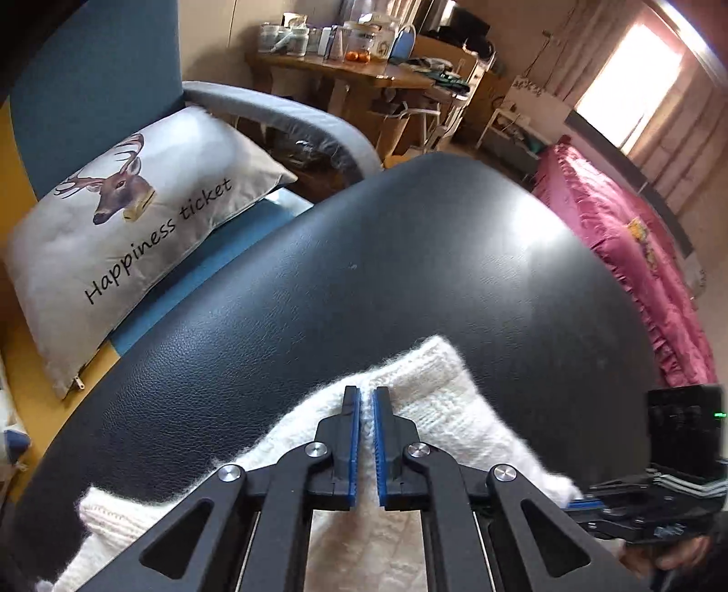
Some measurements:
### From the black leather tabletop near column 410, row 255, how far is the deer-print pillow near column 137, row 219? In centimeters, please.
Approximately 36.0 cm.

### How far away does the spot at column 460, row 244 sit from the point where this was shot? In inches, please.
Somewhere near 9.1 in.

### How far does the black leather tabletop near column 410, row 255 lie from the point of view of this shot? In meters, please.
That's 0.205 m.

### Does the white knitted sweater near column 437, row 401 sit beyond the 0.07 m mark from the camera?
Yes.

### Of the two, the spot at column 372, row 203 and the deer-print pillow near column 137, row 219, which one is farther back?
I'd go with the deer-print pillow near column 137, row 219.

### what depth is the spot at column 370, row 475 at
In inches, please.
4.3 in from the camera.

